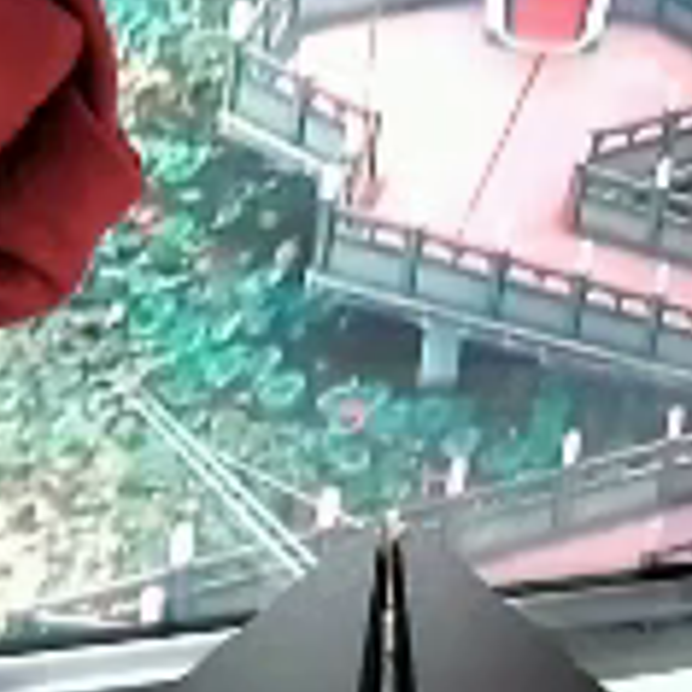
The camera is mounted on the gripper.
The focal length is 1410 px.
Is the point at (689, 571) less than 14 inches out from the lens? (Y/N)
N
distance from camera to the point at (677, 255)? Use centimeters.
40.5 centimeters
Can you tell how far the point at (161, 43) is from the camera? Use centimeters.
31.9 centimeters
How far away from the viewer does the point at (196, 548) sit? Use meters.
0.366 meters
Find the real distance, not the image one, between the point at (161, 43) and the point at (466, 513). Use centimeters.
16.2 centimeters
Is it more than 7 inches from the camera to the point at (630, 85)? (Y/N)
Y
